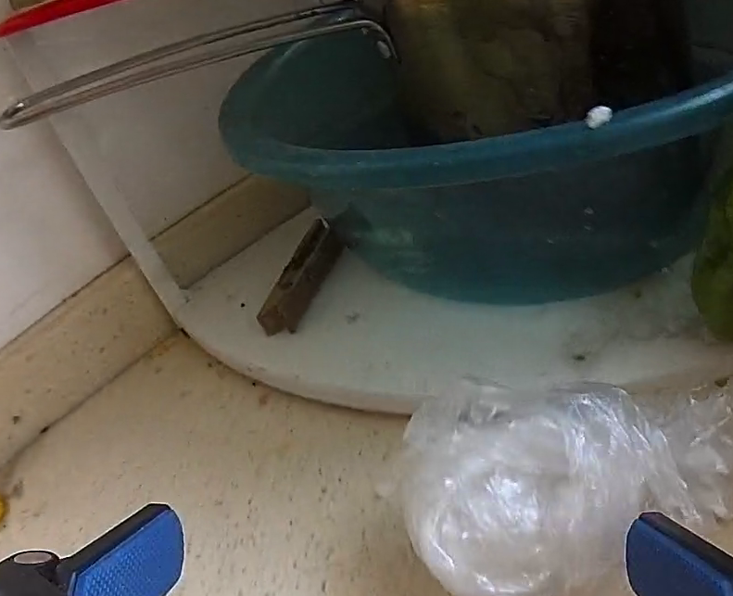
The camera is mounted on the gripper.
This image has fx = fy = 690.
How far apart, point to point, are the white rack shelf at (597, 362) and point (524, 53) (mm)? Number only.
98

What's the distance from my viewpoint to the teal basin at (504, 214) (mm)? Number only.
200

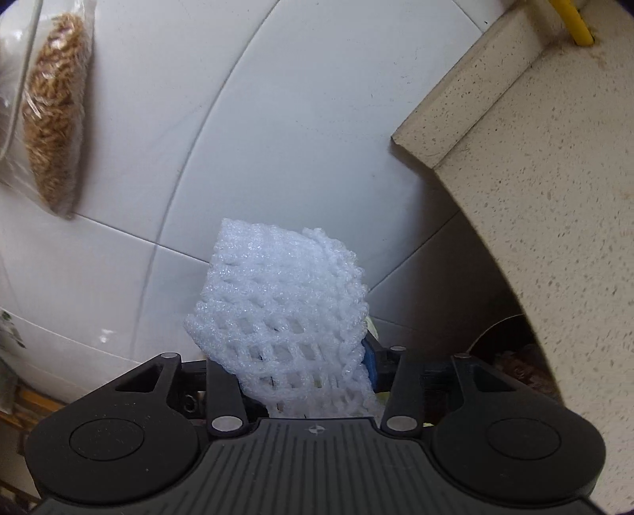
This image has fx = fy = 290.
How far apart, point to point, are point (118, 100) and point (224, 479) (mm)? Number only.
248

What's the distance from my viewpoint to point (120, 138) (mm)? Number only.
181

